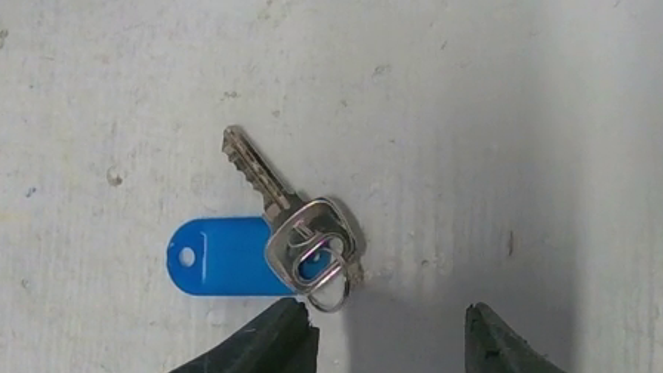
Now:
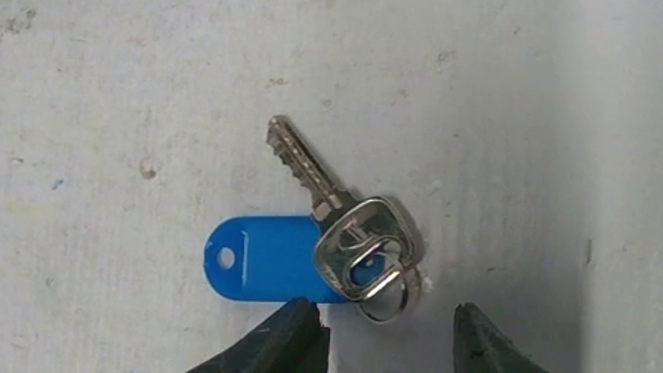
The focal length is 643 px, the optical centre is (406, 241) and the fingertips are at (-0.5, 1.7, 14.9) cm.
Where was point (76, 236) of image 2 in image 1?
[48, 239]
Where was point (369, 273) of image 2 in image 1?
[315, 268]
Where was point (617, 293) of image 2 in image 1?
[537, 280]
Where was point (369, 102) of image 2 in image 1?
[314, 112]
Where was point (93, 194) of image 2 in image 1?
[64, 201]
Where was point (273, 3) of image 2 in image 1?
[226, 23]
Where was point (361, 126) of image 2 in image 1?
[308, 134]
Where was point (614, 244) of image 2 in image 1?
[534, 236]
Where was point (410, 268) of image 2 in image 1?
[353, 262]
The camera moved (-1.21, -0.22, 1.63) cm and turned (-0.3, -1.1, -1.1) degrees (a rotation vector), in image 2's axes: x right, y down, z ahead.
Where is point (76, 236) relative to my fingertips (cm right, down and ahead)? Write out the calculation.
Same point in image 1: (48, 239)
Lens distortion: small, but the shift is too small to rely on once the turn is undone
Depth ≈ 18.4 cm
Right of the camera = (x − centre x) × depth ÷ focal length = (76 − 406) × 18.4 ÷ 643 = -9.4 cm
Down from the camera = (y − centre y) × depth ÷ focal length = (236 − 241) × 18.4 ÷ 643 = -0.1 cm
From the fingertips = (right, down, depth) − fingertips = (-9.4, -0.1, 18.4) − (-0.5, 1.7, 14.9) = (-8.9, -1.8, 3.5) cm
Between the fingers? no
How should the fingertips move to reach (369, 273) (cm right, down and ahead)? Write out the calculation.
Same point in image 1: (315, 268)
Lens distortion: small
Corrected for the turn = (315, 268) rotated by (0.3, 1.1, 1.1) degrees = (327, 263)
Shift in x = 327 − 369 = -42 px
Pixels from centre = 327 − 406 = -79 px
Depth = (focal length × move right − pixels from centre × move ahead) ÷ shift = (643 × (-1.21) − (-79) × 1.63) ÷ (-42) = (-778.03 − (-128.77)) ÷ (-42) = -649.26 ÷ (-42) = 15.5 cm
Right of the camera = (x − centre x) × depth ÷ focal length = (369 − 406) × 15.5 ÷ 643 = -0.9 cm
Down from the camera = (y − centre y) × depth ÷ focal length = (273 − 241) × 15.5 ÷ 643 = 0.8 cm
From the fingertips = (right, down, depth) − fingertips = (-0.9, 0.8, 15.5) − (-0.5, 1.7, 14.9) = (-0.4, -0.9, 0.6) cm
Between the fingers? maybe
